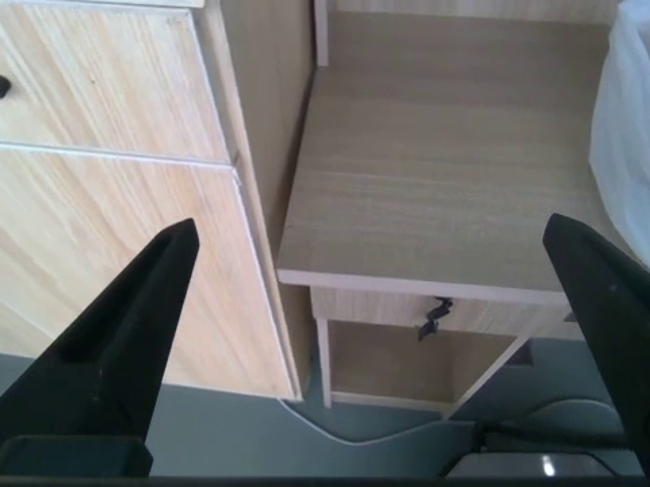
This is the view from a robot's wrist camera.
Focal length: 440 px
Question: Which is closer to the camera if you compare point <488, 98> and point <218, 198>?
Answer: Point <218, 198>

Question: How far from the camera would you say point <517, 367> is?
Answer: 43.2 inches

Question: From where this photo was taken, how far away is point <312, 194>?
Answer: 19.3 inches

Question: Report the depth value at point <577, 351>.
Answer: 44.4 inches

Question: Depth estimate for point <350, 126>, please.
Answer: 21.7 inches

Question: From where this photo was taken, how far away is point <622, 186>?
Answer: 16.8 inches

